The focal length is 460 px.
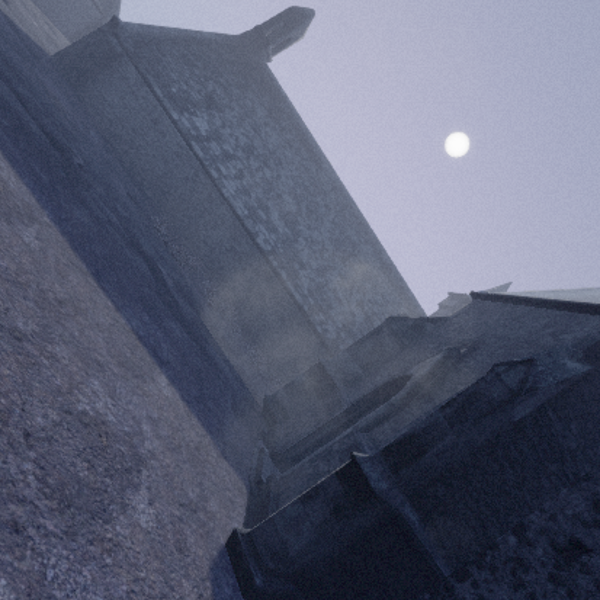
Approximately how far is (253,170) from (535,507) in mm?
19731

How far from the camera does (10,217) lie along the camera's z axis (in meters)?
7.69

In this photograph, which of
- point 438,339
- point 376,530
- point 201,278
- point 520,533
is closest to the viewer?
point 520,533

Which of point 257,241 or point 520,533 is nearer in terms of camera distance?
point 520,533

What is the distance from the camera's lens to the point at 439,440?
663cm

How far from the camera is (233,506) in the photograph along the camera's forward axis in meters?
8.22

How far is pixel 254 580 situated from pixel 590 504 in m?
4.45

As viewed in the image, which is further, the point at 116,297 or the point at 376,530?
the point at 116,297

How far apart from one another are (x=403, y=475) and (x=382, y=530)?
4.24 ft

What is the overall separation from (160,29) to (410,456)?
76.8ft

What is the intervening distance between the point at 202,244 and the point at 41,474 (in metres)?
17.7

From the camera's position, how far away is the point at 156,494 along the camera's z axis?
625cm

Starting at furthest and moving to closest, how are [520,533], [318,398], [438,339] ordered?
[318,398], [438,339], [520,533]

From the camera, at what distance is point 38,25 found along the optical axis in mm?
23910

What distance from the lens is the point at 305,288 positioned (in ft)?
73.9

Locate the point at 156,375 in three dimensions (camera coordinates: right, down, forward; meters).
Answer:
(-2.60, 1.40, 8.88)

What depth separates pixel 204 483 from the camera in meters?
7.77

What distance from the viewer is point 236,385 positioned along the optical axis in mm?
14047

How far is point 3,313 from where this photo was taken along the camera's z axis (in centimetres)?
585

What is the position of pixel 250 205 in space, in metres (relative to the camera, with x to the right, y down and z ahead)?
(-2.21, -4.44, 22.36)

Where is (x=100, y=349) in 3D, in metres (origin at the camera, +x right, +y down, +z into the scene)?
(-3.03, 0.77, 7.54)

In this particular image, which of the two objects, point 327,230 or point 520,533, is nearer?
point 520,533

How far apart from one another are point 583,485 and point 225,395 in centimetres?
873
